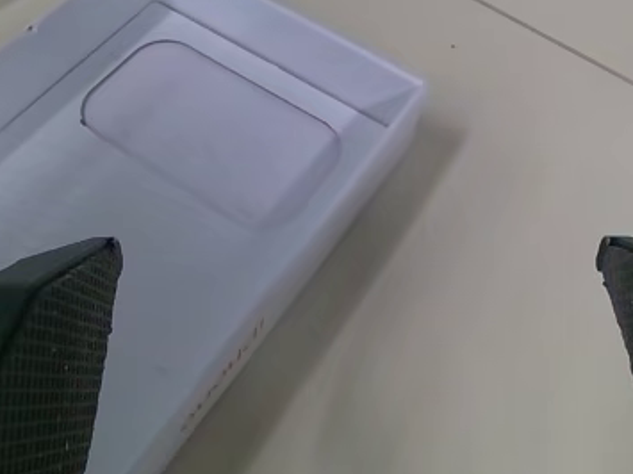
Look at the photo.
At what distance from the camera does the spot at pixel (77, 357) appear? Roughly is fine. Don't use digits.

Eight centimetres

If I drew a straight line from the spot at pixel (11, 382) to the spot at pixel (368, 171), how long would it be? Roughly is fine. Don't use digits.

Thirteen centimetres

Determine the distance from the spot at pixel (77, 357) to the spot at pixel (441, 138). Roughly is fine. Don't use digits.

Sixteen centimetres

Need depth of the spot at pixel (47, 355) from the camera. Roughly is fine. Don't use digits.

Seven centimetres

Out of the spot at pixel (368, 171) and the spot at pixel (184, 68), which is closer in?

The spot at pixel (368, 171)

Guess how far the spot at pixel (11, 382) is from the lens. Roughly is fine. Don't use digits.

Seven centimetres

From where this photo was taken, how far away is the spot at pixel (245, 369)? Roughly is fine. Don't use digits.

Eighteen centimetres

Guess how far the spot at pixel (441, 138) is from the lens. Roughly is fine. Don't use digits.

Twenty-two centimetres

